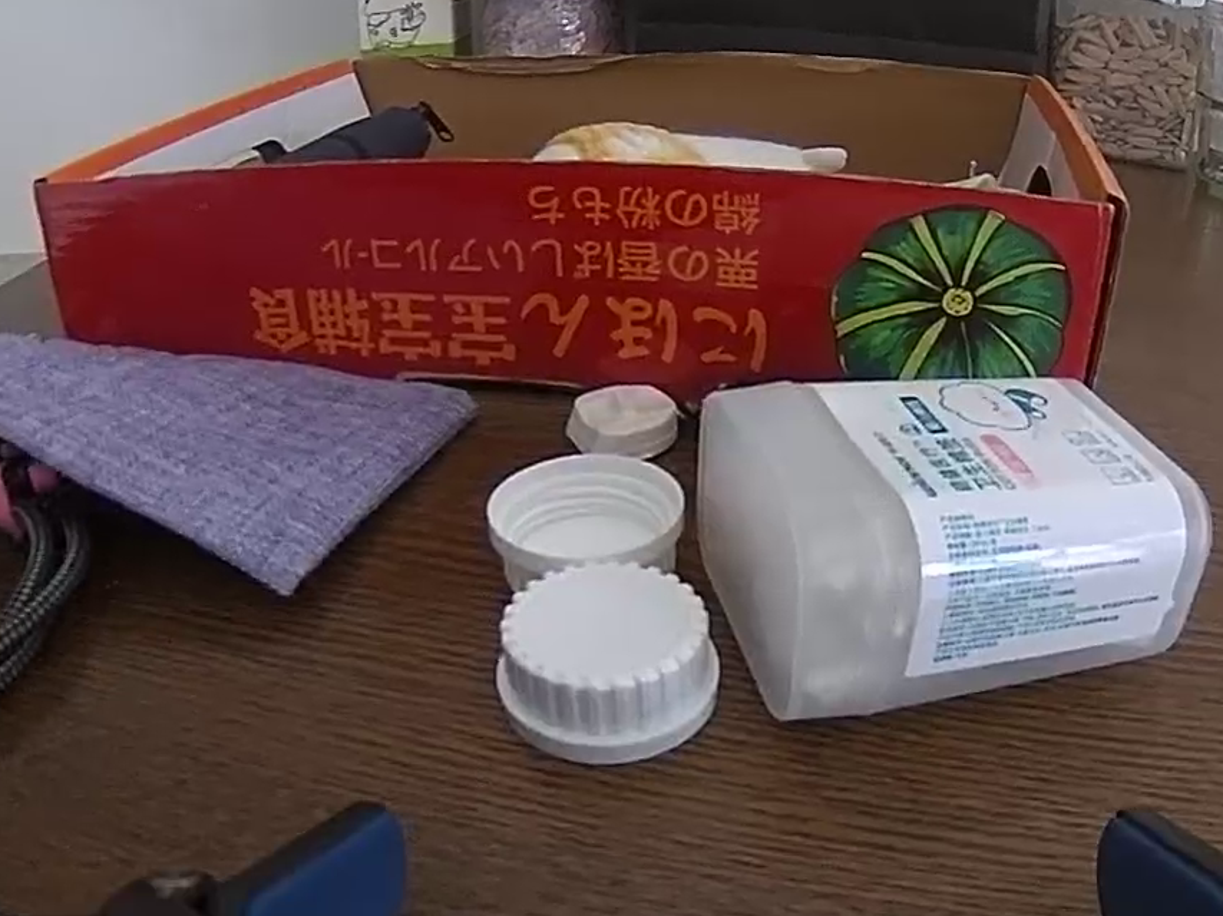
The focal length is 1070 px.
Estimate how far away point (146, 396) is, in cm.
23.8
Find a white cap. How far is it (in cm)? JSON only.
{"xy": [605, 654], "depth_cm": 18.2}
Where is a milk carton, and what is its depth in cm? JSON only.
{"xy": [406, 0], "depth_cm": 65.7}
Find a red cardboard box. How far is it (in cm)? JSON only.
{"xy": [462, 260], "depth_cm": 26.6}
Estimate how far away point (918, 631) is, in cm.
17.3
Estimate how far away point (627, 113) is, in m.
0.454
